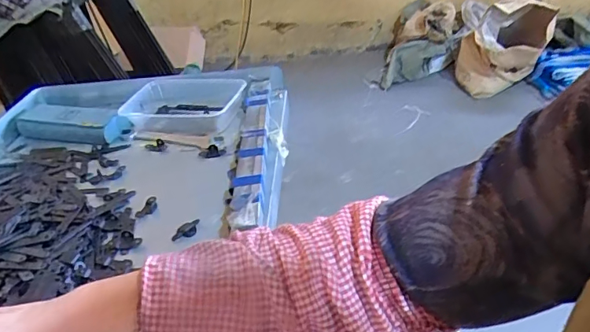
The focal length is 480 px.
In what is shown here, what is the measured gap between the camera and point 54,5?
140.1cm

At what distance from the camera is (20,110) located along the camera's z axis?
0.719 m

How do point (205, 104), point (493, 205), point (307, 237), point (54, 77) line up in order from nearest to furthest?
1. point (493, 205)
2. point (307, 237)
3. point (205, 104)
4. point (54, 77)

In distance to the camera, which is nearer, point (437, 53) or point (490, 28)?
point (490, 28)

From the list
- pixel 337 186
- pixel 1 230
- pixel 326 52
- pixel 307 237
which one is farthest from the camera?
pixel 326 52

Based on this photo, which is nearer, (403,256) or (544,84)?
(403,256)

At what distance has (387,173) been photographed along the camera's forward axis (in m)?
1.999

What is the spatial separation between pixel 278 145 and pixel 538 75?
213.6cm

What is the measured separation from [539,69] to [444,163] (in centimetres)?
74.3

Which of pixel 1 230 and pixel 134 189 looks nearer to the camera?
pixel 1 230

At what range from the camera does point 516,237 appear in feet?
0.912

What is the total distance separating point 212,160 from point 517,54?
6.848 feet

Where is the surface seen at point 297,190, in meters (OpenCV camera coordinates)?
(0.010, 0.093, 1.809)

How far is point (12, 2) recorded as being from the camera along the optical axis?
1.317 m

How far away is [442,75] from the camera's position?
8.386 ft

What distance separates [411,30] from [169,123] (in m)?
2.145

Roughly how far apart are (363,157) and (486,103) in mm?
726

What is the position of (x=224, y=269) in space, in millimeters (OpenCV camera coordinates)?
(-50, 74, 343)

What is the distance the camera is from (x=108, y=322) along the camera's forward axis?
0.316 m

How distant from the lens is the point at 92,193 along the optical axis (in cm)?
55.9

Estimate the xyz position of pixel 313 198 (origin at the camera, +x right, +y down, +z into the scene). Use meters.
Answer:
(0.070, 0.124, 1.828)

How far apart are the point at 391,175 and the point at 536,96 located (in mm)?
849

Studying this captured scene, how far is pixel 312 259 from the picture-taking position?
338mm
